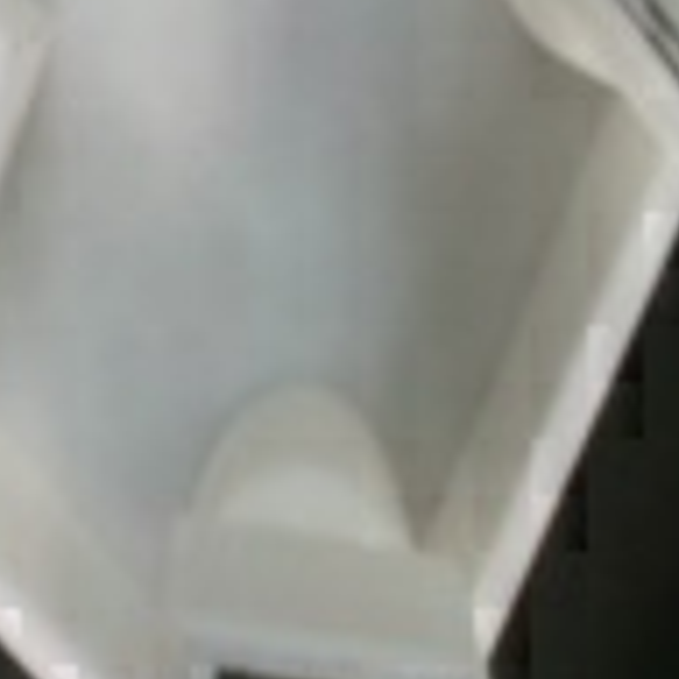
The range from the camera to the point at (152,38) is 15 cm.
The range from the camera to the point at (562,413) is 13 cm.
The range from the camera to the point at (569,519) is 16 cm.
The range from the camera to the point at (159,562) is 16 cm.
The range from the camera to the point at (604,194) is 14 cm.
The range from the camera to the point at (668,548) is 16 cm.
